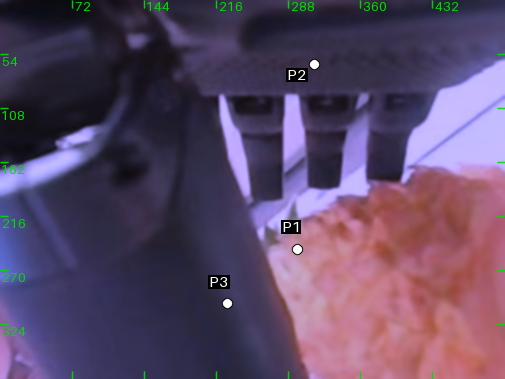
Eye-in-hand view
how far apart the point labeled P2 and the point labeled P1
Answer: 0.073 m
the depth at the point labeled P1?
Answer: 0.128 m
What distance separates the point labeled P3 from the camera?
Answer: 0.068 m
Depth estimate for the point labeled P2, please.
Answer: 0.062 m
